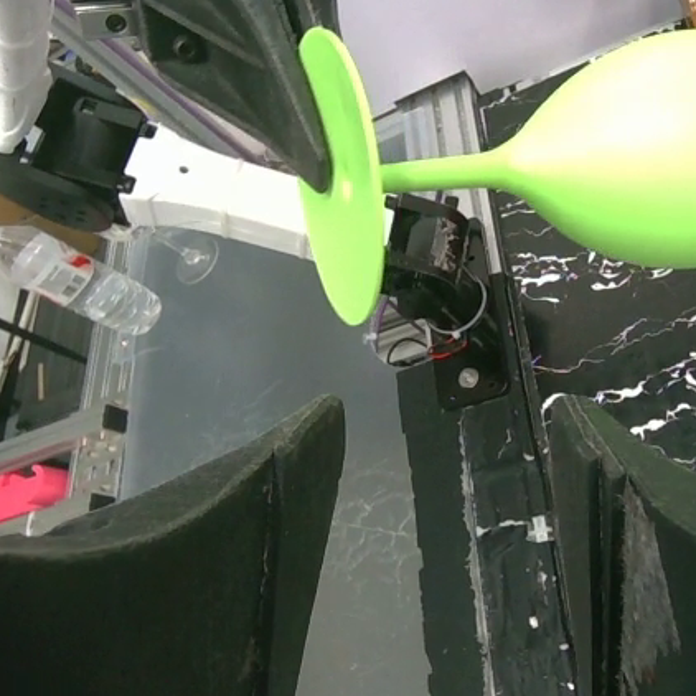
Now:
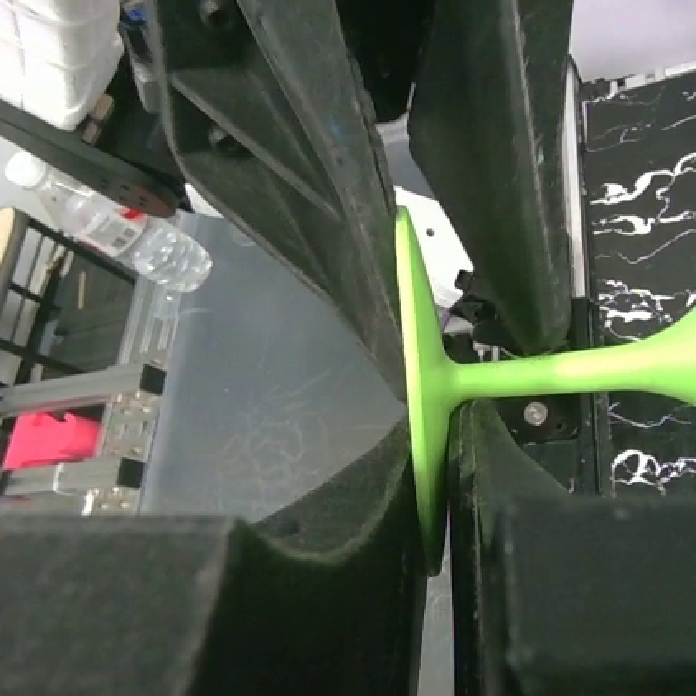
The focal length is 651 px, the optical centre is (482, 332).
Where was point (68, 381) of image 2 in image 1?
[33, 435]
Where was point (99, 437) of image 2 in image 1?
[68, 484]
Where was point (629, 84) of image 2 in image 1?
[518, 88]
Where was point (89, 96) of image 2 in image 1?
[26, 118]
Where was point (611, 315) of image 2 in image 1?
[525, 283]
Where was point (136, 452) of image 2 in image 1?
[105, 489]
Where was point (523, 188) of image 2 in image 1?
hidden
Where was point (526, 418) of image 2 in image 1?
[461, 382]
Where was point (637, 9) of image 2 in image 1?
[514, 21]
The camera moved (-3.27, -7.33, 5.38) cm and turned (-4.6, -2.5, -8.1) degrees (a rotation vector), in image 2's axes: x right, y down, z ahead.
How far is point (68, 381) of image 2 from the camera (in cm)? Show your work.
Same point in image 1: (33, 435)
Lens distortion: too large to triangulate
Estimated depth ≈ 78.0 cm
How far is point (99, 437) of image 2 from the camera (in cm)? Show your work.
Same point in image 1: (68, 484)
Lens distortion: small
Corrected for the turn = (68, 484) rotated by (4.6, 2.5, 8.1) degrees = (98, 371)
Shift in y = 371 − 437 = -66 px
Pixels from centre = 371 − 332 = 39 px
Depth = (focal length × move down − pixels from centre × move ahead) ÷ shift = (651 × (-7.33) − 39 × 5.38) ÷ (-66) = (-4771.83 − 209.82) ÷ (-66) = -4981.65 ÷ (-66) = 75.5 cm
